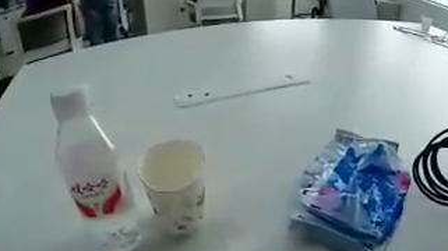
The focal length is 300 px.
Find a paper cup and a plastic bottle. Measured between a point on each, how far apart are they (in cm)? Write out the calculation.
Paper cup: pixel (170, 168), depth ≈ 29.7 cm
Plastic bottle: pixel (84, 149), depth ≈ 20.3 cm
Difference in the image plane ≈ 5.1 cm
Depth difference = 29.7 − 20.3 = 9.4 cm
Straight-line distance = √(difference in the image plane² + depth difference²) = √(5.1² + 9.4²) = 10.7 cm
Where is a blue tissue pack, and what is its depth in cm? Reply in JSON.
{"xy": [355, 187], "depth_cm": 30.5}
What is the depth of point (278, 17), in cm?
365.8
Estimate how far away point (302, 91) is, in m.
0.579
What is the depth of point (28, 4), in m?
1.442
